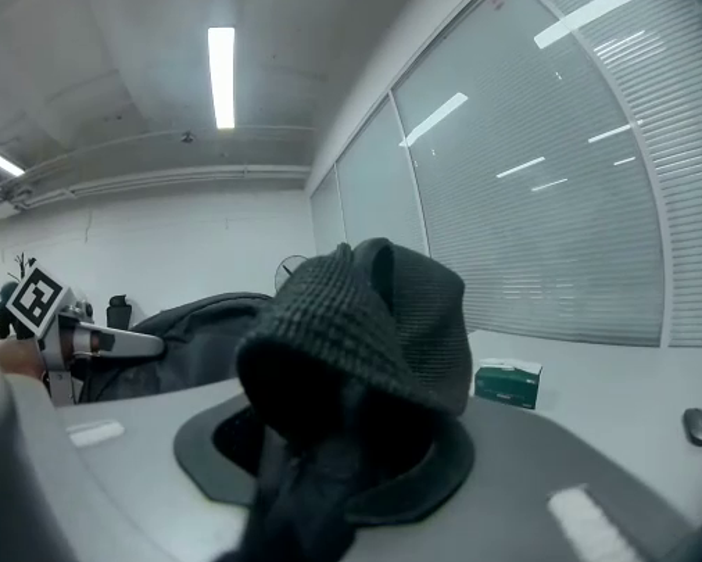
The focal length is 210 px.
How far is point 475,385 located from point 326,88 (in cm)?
309.4

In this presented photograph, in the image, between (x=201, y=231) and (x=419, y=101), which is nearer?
(x=419, y=101)

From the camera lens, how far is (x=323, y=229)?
2757 millimetres

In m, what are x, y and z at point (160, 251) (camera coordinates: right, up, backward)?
(-2.758, 0.390, -2.310)

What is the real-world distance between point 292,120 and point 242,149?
0.905 metres

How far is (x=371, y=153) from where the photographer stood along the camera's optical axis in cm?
156.6

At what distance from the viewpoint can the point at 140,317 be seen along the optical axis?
2.150 meters

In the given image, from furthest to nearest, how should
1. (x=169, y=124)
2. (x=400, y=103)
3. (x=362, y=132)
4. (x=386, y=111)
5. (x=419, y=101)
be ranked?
(x=169, y=124) > (x=362, y=132) > (x=386, y=111) > (x=400, y=103) > (x=419, y=101)

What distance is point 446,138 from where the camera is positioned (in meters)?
0.951

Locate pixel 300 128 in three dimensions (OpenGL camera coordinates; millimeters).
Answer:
(-627, 2006, -2297)

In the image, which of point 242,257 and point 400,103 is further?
point 242,257

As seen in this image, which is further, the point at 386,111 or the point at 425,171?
the point at 386,111

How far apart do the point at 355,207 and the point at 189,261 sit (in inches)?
98.27

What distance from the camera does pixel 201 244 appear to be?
2.597 meters

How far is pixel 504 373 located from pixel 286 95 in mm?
3314

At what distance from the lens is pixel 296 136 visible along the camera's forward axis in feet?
9.039

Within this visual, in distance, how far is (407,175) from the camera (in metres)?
1.266

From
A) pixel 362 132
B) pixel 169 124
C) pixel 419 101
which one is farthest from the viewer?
pixel 169 124

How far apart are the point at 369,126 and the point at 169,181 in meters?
2.760

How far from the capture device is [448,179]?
100.7 centimetres

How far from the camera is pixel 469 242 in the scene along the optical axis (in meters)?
0.975

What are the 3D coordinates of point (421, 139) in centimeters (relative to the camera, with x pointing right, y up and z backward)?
(44.4, 84.6, -109.7)

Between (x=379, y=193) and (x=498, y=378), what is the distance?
1.457 meters
